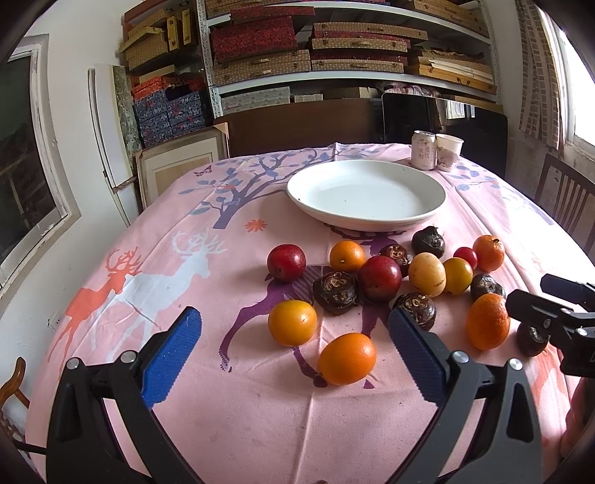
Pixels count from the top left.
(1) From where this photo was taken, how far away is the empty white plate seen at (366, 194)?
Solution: Roughly 36.5 centimetres.
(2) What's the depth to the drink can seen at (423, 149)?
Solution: Depth: 44.0 centimetres.
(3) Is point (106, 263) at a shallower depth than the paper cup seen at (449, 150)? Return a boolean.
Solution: True
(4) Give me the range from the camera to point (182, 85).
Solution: Somewhere near 114.0 centimetres.
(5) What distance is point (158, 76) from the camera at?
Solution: Roughly 99.5 centimetres from the viewpoint.
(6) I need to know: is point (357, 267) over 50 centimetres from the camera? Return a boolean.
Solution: False
